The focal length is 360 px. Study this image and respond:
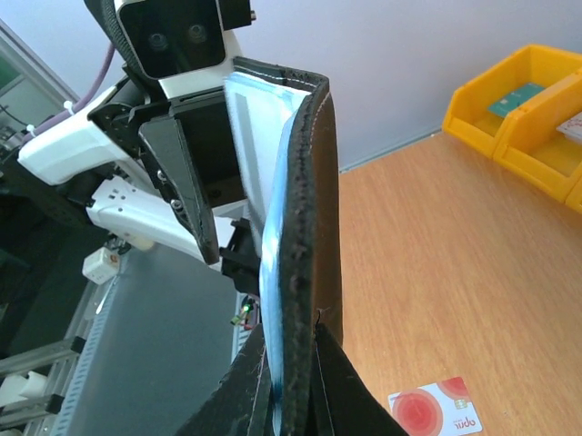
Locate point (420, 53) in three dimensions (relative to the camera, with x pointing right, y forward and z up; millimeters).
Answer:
(232, 623, 285)

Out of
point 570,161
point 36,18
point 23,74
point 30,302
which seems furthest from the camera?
point 30,302

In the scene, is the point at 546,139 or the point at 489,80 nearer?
the point at 546,139

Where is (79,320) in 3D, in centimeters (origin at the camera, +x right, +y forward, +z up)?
(-47.4, 80.4, -23.8)

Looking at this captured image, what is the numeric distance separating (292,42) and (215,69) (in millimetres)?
469

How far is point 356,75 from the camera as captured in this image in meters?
0.649

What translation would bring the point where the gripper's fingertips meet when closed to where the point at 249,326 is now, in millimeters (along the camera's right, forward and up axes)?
(-59, 442, -133)

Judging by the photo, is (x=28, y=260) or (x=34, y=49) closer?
(x=34, y=49)

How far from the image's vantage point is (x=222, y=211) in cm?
79.2

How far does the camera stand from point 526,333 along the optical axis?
0.387 meters

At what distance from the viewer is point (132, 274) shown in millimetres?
817

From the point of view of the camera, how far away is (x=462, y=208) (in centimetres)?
52.4

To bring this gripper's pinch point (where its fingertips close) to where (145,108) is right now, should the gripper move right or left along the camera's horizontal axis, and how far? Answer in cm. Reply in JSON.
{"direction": "left", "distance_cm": 8.0}

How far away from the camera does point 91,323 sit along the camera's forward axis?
77.1cm

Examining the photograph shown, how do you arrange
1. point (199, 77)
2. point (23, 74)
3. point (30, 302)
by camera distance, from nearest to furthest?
point (199, 77), point (23, 74), point (30, 302)

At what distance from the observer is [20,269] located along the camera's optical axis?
3102 millimetres

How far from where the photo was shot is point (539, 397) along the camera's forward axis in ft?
1.143

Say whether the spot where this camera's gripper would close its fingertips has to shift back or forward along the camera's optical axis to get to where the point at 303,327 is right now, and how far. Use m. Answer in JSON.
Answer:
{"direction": "back", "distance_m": 0.033}

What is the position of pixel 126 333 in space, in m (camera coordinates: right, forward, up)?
(-0.317, 0.696, -0.232)

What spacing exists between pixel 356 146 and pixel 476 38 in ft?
0.927

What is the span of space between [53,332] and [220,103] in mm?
2731

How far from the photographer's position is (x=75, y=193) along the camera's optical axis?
1.506 feet

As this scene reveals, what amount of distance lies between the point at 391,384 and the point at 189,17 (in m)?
0.422

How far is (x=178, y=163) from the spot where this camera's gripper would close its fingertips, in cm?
10.7

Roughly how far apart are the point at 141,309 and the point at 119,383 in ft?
0.478

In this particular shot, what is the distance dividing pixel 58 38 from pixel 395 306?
678 millimetres

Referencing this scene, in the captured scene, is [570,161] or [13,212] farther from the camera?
[13,212]
